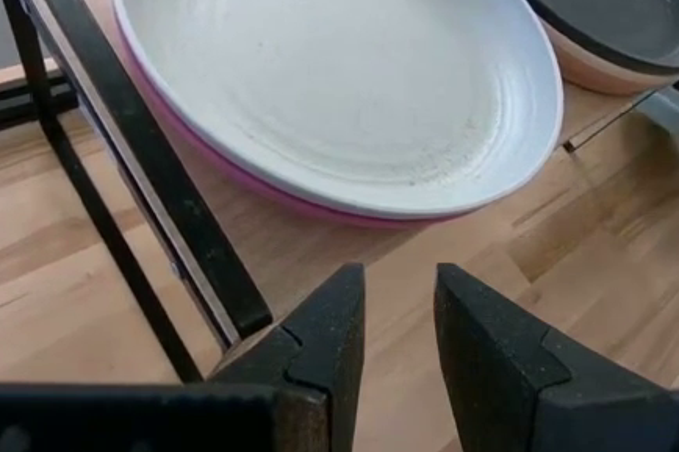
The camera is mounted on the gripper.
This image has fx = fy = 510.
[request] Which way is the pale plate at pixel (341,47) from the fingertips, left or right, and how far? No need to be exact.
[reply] left by 2 centimetres
